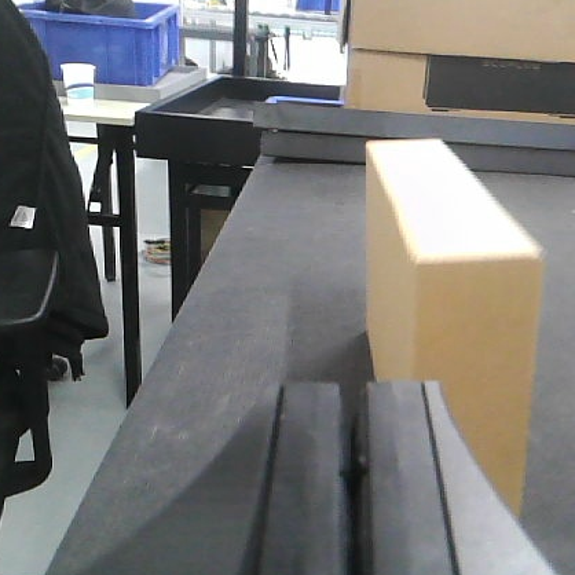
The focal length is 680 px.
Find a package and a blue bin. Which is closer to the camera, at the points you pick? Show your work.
Package: pixel (451, 35), depth ~ 98.6 cm
Blue bin: pixel (129, 50), depth ~ 166.3 cm
Compare the depths: 98.6 < 166.3
Answer: package
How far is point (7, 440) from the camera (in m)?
0.945
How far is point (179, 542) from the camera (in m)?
0.072
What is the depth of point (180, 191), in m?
1.594
